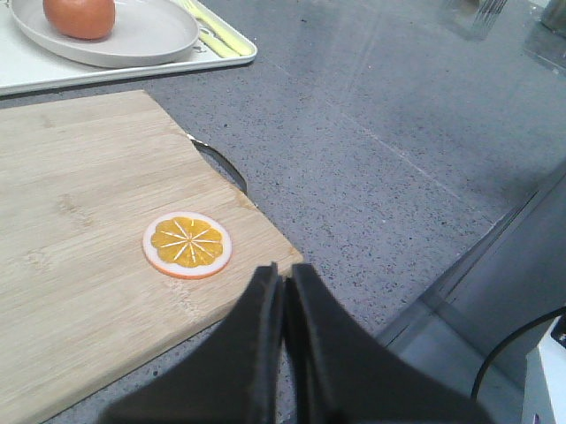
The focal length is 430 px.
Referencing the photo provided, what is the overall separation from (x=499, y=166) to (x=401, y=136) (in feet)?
0.410

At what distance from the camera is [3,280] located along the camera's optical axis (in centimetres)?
24.3

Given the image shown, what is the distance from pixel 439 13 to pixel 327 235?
858 millimetres

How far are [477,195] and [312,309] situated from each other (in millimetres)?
425

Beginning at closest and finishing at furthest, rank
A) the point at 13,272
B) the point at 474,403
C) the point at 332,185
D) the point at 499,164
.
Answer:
the point at 474,403 < the point at 13,272 < the point at 332,185 < the point at 499,164

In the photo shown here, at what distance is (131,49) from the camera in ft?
1.642

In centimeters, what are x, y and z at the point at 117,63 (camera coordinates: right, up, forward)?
(-16.7, 13.0, 43.9)

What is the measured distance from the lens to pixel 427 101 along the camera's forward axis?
62.2 centimetres

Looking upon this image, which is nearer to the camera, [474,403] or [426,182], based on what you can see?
[474,403]

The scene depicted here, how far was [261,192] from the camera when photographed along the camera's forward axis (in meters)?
0.380

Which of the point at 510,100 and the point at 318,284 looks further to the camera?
the point at 510,100

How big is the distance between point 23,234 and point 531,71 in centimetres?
92.0

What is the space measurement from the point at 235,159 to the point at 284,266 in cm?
13.8

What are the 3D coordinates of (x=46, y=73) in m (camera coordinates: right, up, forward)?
(-0.229, 0.114, 0.421)

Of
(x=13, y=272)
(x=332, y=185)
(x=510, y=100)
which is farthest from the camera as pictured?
(x=510, y=100)

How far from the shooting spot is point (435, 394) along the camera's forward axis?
0.063m

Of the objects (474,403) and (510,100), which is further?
(510,100)

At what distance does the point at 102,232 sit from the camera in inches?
11.21

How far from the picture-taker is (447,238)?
0.399 metres

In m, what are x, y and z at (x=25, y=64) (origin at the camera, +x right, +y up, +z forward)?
(-0.250, 0.124, 0.423)

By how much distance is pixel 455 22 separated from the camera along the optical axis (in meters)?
1.001

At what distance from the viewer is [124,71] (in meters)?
0.442

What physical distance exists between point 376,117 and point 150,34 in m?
0.299
